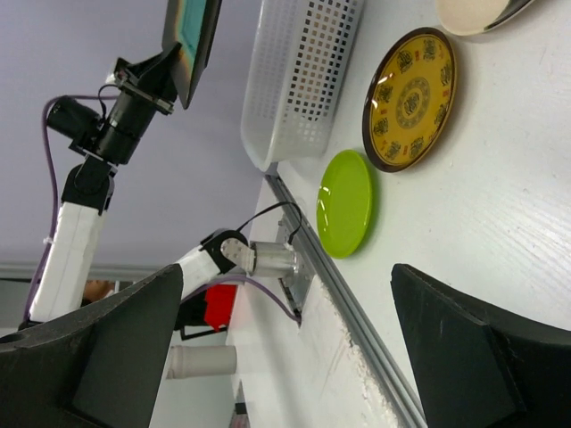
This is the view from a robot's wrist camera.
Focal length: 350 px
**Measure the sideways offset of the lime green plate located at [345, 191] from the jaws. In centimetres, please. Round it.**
8 centimetres to the right

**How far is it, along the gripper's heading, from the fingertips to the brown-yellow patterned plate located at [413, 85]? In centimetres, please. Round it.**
Approximately 28 centimetres

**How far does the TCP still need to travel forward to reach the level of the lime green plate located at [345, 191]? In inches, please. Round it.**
Approximately 11 inches

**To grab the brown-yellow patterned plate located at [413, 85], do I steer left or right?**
Right

